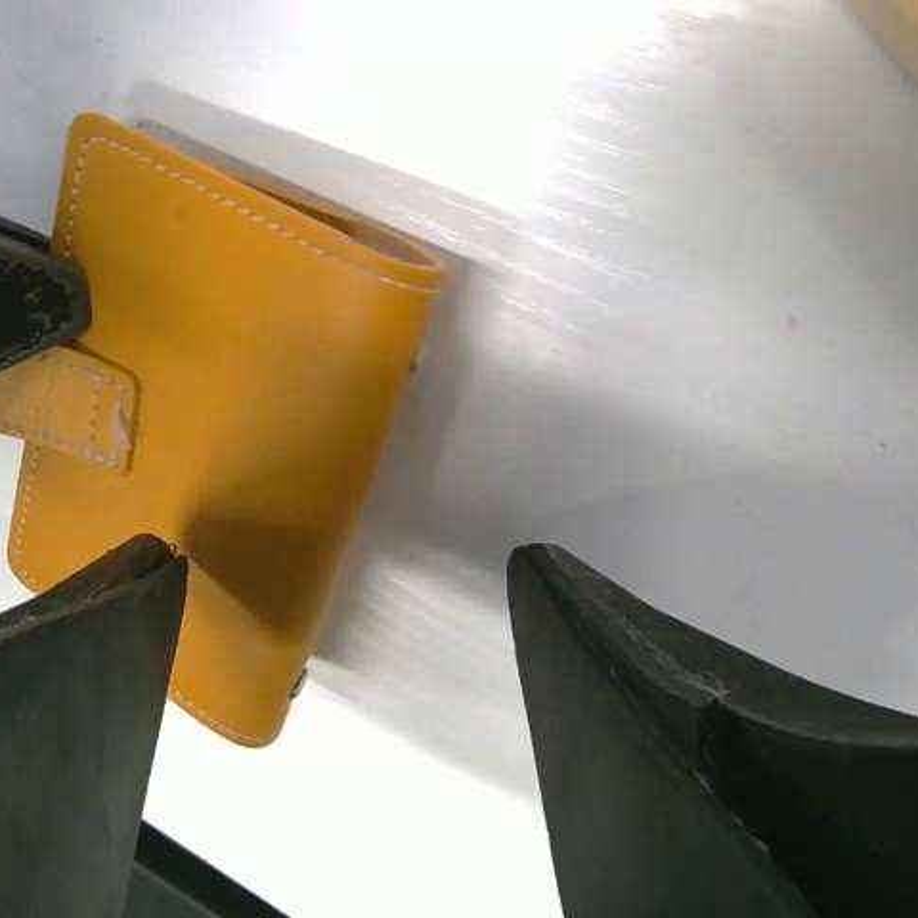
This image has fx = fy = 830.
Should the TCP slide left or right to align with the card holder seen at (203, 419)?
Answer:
The card holder seen at (203, 419)? left.
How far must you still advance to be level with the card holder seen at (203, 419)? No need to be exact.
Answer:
2 centimeters along the approach axis.
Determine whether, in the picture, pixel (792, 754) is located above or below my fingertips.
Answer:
Pixel (792, 754) appears below the fingertips in the picture.
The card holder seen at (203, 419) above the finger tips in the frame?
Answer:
Yes.
